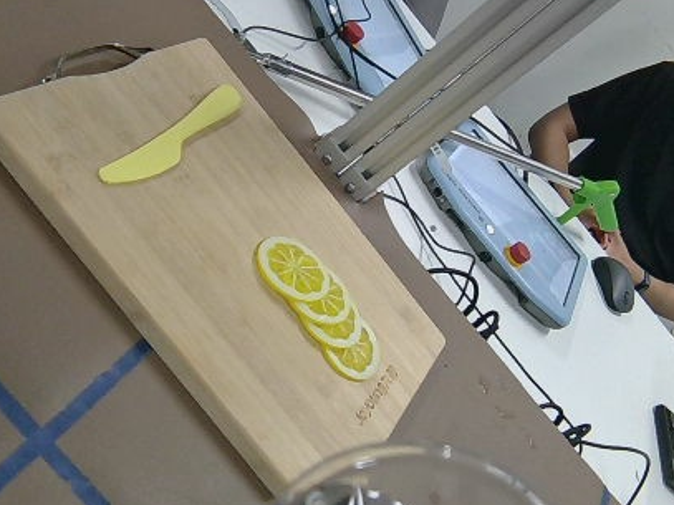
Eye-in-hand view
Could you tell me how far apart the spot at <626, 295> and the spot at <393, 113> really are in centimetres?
Approximately 79.1 cm.

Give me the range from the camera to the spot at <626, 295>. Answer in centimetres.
Approximately 126.9 cm.

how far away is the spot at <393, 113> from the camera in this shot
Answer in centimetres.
Approximately 63.5 cm.

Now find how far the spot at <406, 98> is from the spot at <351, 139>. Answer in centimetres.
Approximately 6.4 cm.

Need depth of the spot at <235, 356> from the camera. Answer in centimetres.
Approximately 48.1 cm.

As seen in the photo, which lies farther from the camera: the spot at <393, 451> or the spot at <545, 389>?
The spot at <545, 389>.

